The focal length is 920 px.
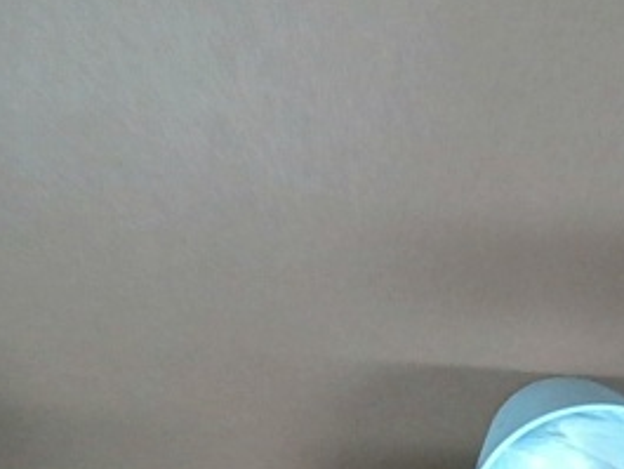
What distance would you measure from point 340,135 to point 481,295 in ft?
0.250

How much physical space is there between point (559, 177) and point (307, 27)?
0.335 feet

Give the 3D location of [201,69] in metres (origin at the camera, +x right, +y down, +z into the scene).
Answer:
(-0.037, -0.056, 0.338)

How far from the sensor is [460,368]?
1.093 feet

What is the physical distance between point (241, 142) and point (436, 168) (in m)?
0.070

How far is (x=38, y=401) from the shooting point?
0.356 meters

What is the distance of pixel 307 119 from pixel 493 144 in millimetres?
66

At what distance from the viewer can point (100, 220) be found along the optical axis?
1.139 feet

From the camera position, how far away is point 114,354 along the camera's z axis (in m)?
0.350

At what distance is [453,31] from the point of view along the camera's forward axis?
32.5cm

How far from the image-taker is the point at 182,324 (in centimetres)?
34.6

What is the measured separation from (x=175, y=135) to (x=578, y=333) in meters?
0.161

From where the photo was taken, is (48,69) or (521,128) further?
(48,69)

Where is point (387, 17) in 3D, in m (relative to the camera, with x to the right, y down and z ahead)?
(0.027, -0.074, 0.327)

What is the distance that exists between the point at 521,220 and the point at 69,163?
0.535 ft

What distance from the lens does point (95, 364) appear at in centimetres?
35.1

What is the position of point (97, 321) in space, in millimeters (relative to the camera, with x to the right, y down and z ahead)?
(-79, 33, 350)

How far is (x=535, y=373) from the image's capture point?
1.082 feet

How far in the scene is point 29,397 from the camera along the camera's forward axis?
0.356 meters

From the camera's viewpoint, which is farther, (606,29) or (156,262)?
(156,262)

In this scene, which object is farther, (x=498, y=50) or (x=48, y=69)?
(x=48, y=69)
